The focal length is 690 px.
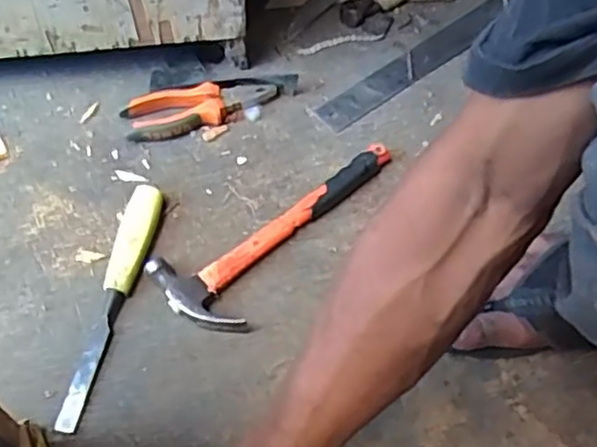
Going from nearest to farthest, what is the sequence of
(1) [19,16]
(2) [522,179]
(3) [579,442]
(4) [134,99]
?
(2) [522,179], (3) [579,442], (1) [19,16], (4) [134,99]

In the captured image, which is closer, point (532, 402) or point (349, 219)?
point (532, 402)

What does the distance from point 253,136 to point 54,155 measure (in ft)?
0.674

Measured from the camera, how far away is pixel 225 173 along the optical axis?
26.77 inches

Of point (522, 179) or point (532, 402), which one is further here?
point (532, 402)

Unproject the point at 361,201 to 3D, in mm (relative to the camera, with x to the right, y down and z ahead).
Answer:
(59, -21, 667)

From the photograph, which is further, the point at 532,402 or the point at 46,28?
the point at 46,28

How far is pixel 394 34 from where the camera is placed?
2.618 feet

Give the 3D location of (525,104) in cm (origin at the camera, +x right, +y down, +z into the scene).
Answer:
(10.6, -5.6, 34.0)

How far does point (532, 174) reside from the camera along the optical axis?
0.365 m

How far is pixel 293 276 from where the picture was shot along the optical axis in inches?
24.50

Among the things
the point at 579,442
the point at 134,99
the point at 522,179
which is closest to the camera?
the point at 522,179

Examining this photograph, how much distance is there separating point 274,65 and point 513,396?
41.7 centimetres

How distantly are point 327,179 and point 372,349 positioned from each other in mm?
290

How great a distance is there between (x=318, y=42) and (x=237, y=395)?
1.366 ft

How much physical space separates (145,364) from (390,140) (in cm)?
33.3

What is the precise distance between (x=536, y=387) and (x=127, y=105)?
463 millimetres

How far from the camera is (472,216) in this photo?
0.400 metres

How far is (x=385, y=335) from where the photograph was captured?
1.369 ft

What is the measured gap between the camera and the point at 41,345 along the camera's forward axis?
1.860 feet

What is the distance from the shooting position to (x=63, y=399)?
0.546 meters

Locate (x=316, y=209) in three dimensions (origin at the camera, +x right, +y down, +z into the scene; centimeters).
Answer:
(1.5, -1.3, 65.1)

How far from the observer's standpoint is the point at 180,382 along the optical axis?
0.563 metres
